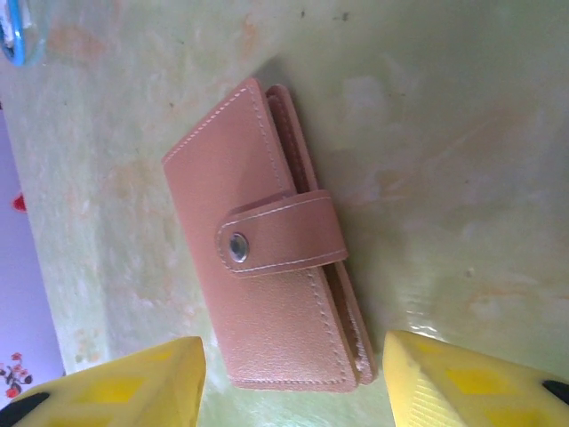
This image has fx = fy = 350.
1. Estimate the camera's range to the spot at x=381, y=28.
3.7 inches
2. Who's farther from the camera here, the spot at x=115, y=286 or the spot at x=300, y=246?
The spot at x=115, y=286
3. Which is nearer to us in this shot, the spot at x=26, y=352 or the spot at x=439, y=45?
The spot at x=439, y=45
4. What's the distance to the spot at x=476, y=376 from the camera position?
2.8 inches
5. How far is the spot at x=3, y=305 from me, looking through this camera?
21.7 inches
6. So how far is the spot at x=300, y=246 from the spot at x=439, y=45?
2.5 inches
